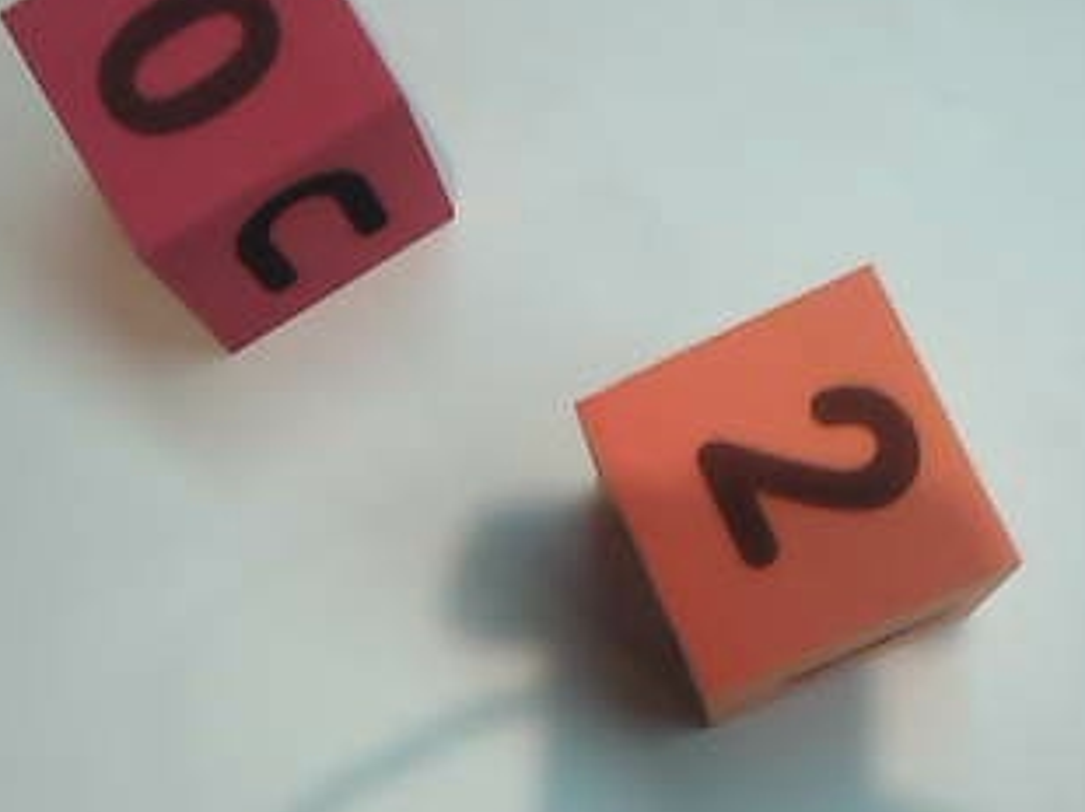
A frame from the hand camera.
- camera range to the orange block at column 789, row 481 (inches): 9.4
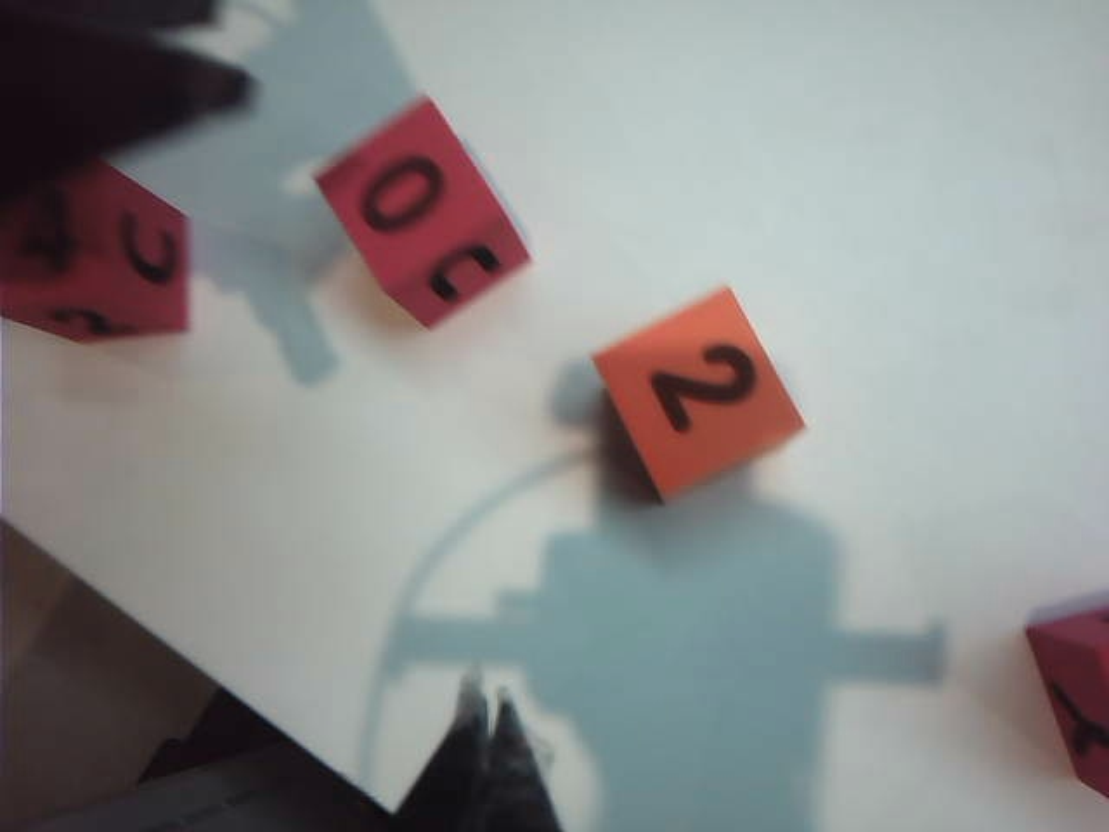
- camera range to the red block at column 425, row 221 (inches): 10.7
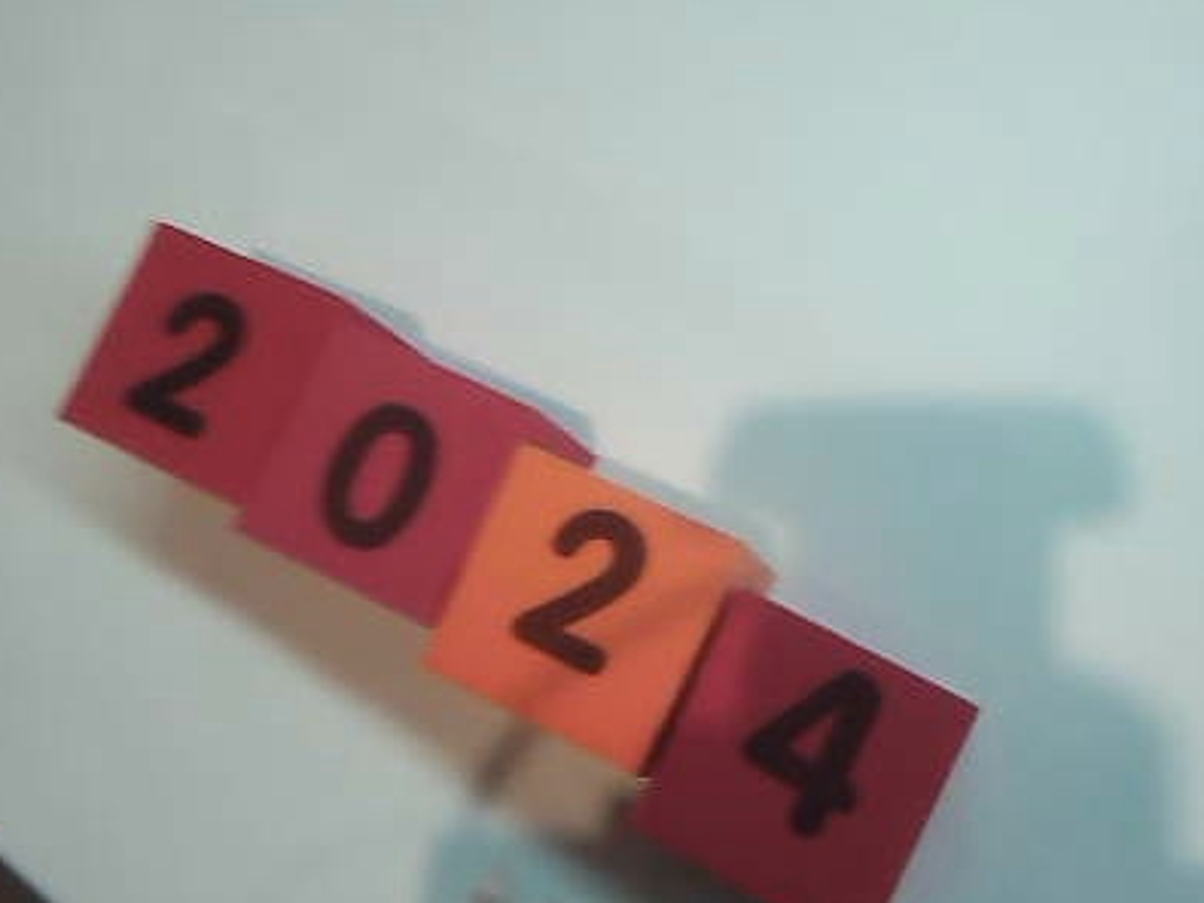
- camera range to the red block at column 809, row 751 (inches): 10.2
